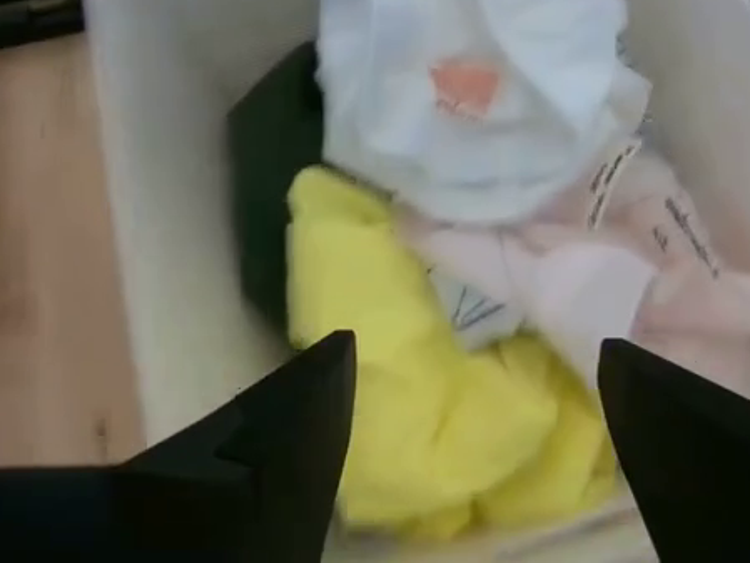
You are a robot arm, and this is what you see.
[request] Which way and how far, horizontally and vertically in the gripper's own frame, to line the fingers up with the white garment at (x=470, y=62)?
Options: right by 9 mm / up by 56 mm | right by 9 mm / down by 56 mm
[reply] right by 9 mm / up by 56 mm
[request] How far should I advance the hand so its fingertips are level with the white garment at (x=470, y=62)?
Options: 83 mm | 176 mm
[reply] 176 mm
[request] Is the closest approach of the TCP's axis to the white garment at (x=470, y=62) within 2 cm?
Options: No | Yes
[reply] No
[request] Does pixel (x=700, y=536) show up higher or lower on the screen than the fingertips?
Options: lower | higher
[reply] lower
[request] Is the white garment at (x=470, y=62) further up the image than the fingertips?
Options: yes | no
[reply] yes
